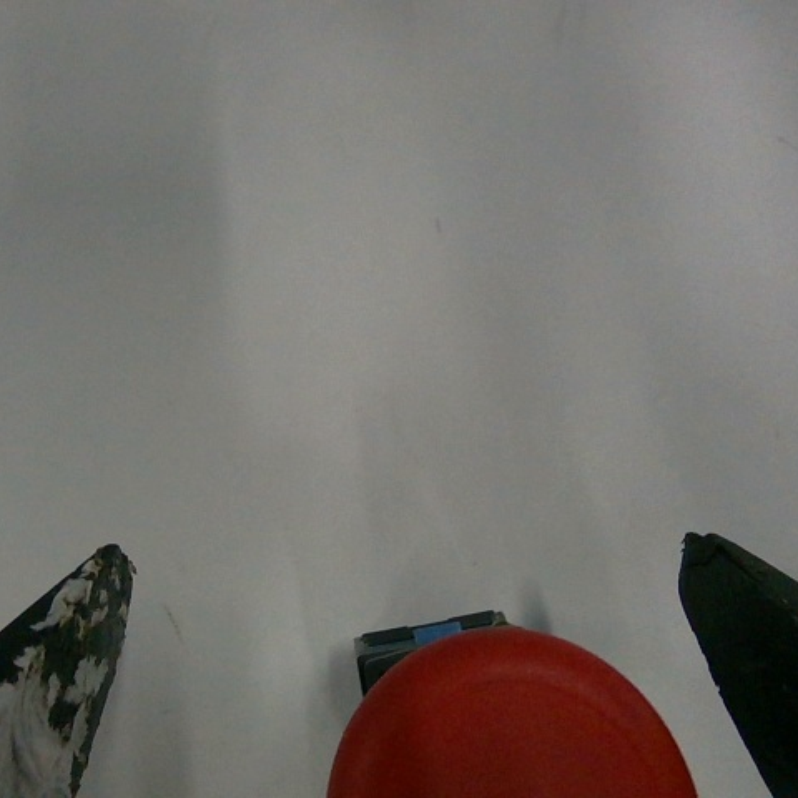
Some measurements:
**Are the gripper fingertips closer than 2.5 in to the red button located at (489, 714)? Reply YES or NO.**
YES

